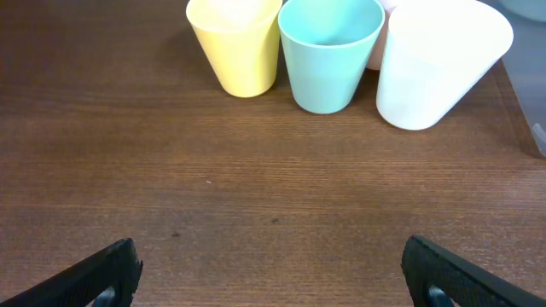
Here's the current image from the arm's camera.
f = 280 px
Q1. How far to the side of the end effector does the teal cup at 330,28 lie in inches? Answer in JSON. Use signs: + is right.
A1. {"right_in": 2.0}

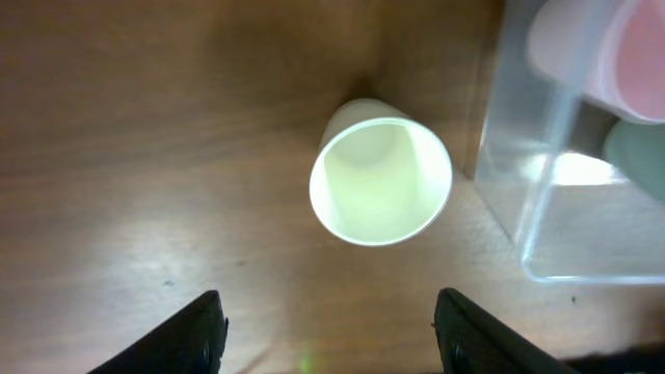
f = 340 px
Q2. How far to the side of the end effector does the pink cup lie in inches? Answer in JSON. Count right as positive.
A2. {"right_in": 5.3}

